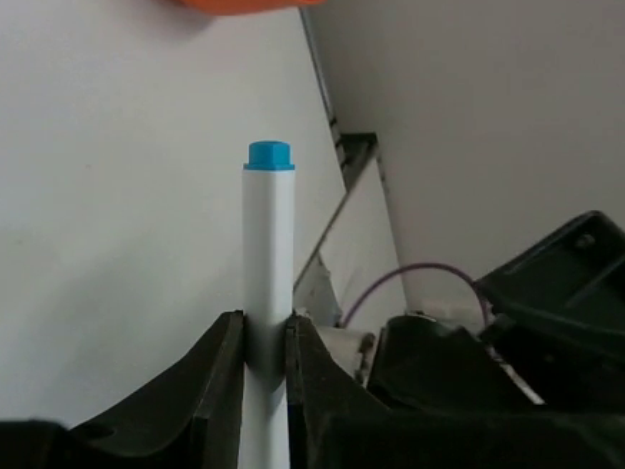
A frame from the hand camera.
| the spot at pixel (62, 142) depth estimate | 31.0 cm. |
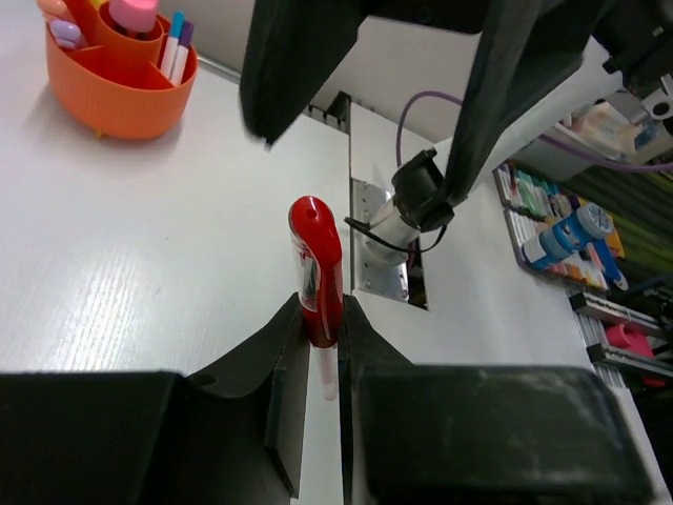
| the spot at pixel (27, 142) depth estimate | 43.2 cm. |
